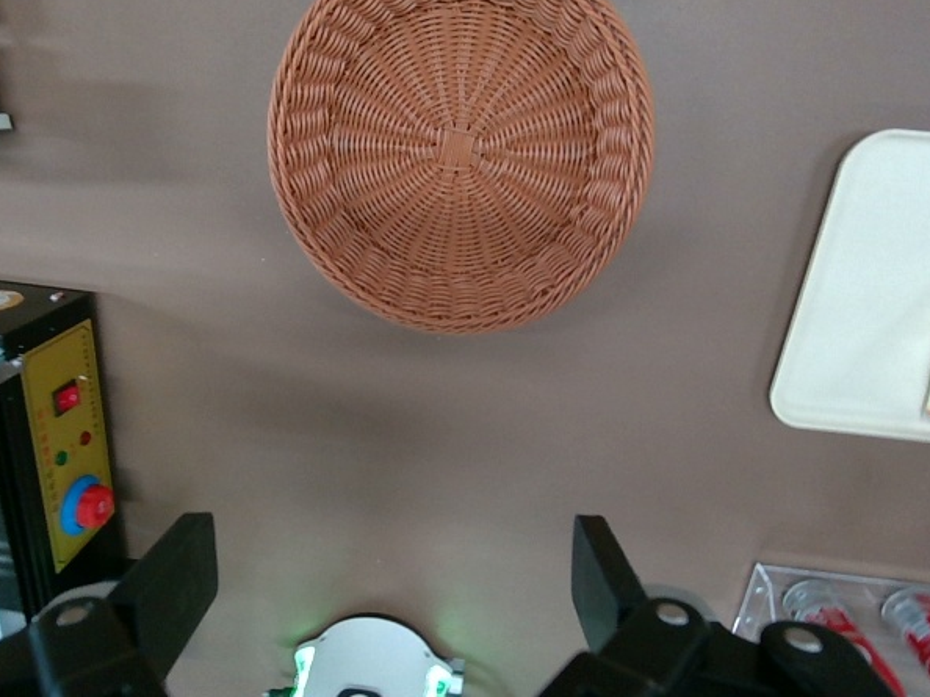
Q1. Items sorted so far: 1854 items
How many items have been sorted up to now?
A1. So far, 1854 items have been sorted.

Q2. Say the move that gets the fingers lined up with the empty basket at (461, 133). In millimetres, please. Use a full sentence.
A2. Depth aside, aligning with the empty basket at (461, 133) needs a move of 28 mm right and 155 mm up.

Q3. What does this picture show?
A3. It shows a brownish-grey surface with a round woven basket, a white tray, a black machine with a yellow control panel, and a clear container holding red and silver cans, with black gripper parts at the bottom edge.

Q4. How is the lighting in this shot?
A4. Fairly even, with soft shadows.

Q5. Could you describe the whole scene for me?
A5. A round, reddish-brown woven basket sits empty at the top of a plain brownish-grey surface, with part of a white tray on the right and a black machine with a yellow control panel on the left. Along the bottom are two black gripper fingers, a white rounded device with green glowing lights between them, and a clear container with red and silver cans in the right corner.

